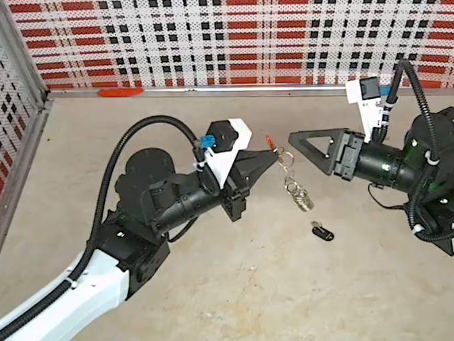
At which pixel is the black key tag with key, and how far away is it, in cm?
(319, 229), 98.9 cm
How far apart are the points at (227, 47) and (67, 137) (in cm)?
43.5
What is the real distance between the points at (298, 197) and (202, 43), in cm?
59.9
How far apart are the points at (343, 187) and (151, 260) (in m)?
0.566
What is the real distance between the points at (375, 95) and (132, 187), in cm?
35.0
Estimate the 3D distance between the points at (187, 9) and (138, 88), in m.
0.276
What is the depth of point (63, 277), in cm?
53.0
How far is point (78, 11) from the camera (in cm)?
111.3
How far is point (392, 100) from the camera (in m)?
0.699
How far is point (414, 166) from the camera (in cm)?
64.2
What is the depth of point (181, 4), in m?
1.112
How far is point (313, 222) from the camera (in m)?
1.005
